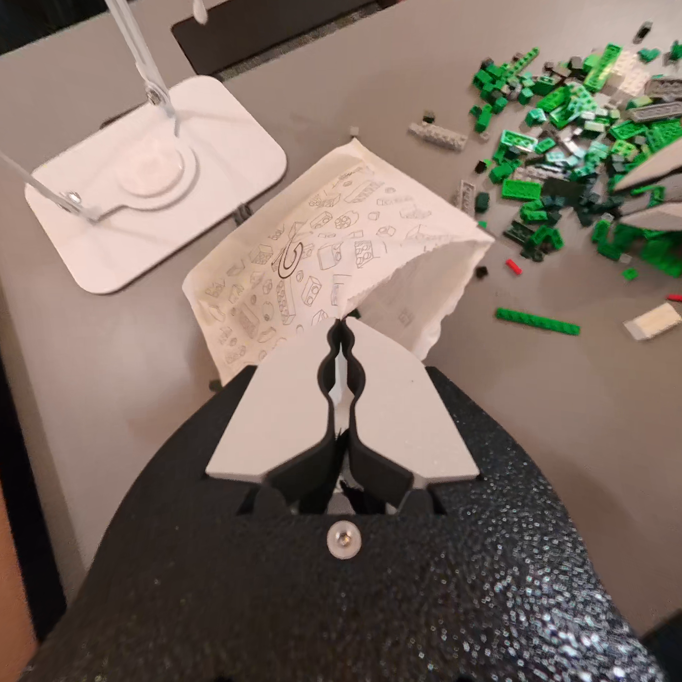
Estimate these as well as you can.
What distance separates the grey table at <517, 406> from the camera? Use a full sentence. In this image, the depth of the grey table at <517, 406> is roughly 22.1 centimetres.
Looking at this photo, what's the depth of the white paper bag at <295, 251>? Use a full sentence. Along the camera's viewing axis, the white paper bag at <295, 251> is 17.9 centimetres out.
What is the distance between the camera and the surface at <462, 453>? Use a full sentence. The surface at <462, 453> has a depth from the camera of 6.8 centimetres.
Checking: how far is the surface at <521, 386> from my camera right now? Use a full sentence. Relative to the camera, the surface at <521, 386> sits at a depth of 22.4 centimetres.
